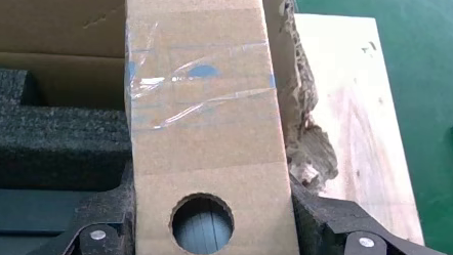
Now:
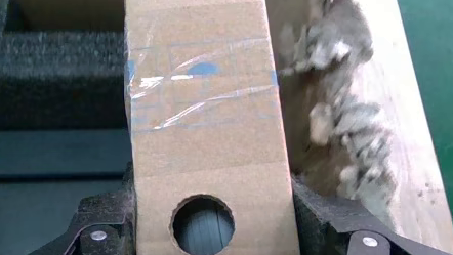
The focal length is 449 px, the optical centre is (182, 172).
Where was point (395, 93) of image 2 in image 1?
[380, 149]
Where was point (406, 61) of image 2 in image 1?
[391, 119]
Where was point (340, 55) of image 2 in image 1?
[312, 176]
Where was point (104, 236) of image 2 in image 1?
on the gripper
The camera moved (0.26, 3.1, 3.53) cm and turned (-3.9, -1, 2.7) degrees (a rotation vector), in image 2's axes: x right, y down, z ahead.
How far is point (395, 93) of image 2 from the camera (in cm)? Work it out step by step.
In image 1: (380, 149)
Lens distortion: small
Without the rotation = (380, 149) rotated by (3.9, 1, -2.7) degrees = (389, 108)
Disparity in y = 108 - 93 = 15 px
Pixels from centre = 108 - 172 = -64 px
Depth = (focal length * move down - pixels from centre * move ahead) / disparity = (449 * 3.1 - (-64) * 3.53) / 15 = (1391.9 - (-225.92)) / 15 = 1617.82 / 15 = 107.9 cm
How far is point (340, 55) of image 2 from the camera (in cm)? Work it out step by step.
In image 1: (312, 176)
Lens distortion: small
Without the rotation = (312, 176) rotated by (3.9, 1, -2.7) degrees = (320, 139)
Disparity in y = 139 - 55 = 84 px
Pixels from centre = 139 - 172 = -33 px
Depth = (focal length * move down - pixels from centre * move ahead) / disparity = (449 * 3.1 - (-33) * 3.53) / 84 = (1391.9 - (-116.49)) / 84 = 1508.39 / 84 = 18.0 cm
